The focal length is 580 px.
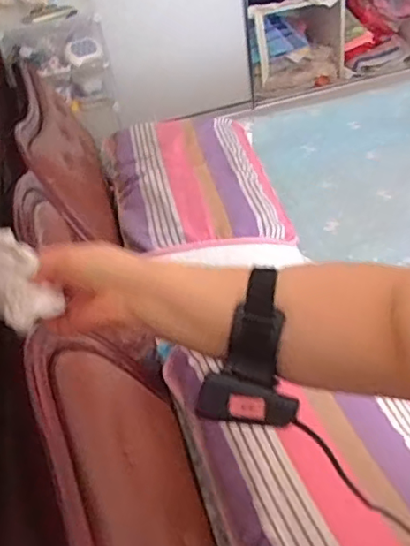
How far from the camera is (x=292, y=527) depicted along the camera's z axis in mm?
749

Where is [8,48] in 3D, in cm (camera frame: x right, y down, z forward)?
(-55.9, -63.6, 156.0)

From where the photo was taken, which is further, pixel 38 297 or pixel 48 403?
pixel 48 403

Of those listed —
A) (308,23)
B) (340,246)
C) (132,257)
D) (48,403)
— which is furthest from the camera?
(308,23)

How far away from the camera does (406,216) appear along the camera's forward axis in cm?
143.1

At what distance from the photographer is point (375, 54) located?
2628mm

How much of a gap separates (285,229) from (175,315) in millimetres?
893

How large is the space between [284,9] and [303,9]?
9.0 centimetres

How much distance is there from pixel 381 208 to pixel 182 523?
37.47 inches

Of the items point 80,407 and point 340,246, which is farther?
point 340,246

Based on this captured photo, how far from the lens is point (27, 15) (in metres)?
1.691

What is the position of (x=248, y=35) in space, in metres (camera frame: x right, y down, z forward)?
(0.205, -1.103, 2.581)

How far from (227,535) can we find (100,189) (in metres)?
0.812

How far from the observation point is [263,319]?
420 mm

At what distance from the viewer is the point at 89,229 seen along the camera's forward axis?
1.188 meters

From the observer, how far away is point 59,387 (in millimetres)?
714

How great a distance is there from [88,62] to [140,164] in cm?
49.2

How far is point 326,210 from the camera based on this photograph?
1462 millimetres

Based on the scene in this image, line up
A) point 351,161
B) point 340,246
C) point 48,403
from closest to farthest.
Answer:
point 48,403 → point 340,246 → point 351,161

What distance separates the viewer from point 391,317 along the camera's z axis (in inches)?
15.90

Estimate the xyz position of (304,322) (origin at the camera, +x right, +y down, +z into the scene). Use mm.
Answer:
(69, 33, 417)

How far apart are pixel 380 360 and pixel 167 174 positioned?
3.420 ft

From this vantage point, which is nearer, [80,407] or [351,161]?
[80,407]
